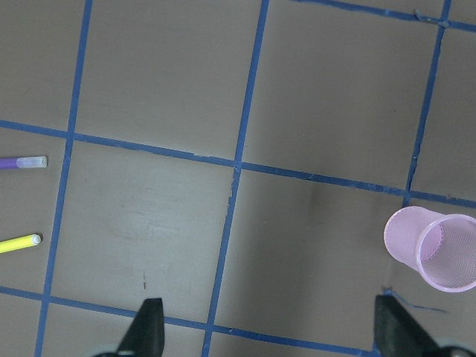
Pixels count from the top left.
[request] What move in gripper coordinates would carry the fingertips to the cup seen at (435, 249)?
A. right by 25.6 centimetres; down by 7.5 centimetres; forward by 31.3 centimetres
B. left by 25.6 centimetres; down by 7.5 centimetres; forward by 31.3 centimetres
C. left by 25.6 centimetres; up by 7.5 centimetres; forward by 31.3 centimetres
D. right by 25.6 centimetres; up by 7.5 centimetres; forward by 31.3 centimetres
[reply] A.
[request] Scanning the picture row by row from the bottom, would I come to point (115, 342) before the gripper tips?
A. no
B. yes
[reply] B.
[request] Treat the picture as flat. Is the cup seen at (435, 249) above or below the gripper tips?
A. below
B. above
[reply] B.
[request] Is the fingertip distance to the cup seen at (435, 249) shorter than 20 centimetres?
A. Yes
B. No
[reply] B.
